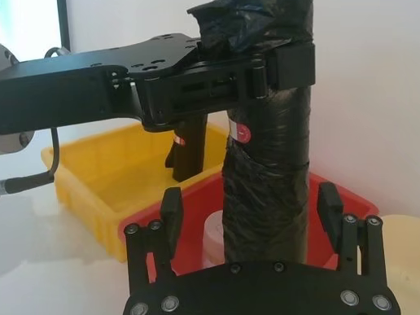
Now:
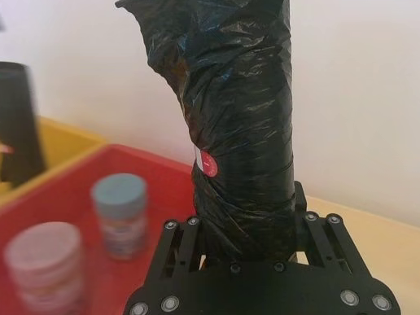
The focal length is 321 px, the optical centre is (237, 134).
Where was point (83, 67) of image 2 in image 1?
hidden
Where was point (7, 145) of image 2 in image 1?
[180, 137]
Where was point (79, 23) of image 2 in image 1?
hidden
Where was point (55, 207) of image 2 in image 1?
[217, 198]
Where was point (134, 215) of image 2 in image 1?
hidden
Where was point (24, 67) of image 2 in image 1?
hidden
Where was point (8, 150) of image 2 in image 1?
[180, 141]
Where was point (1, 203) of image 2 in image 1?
[185, 186]
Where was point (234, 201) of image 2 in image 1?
on the gripper
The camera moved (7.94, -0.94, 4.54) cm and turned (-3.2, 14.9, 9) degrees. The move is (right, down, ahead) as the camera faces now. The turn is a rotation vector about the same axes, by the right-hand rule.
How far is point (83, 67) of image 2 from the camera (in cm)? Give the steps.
In image 1: hidden, so can't triangulate
Estimated depth: about 44.8 cm
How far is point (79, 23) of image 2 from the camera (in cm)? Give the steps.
In image 1: hidden, so can't triangulate
Estimated depth: about 41.8 cm
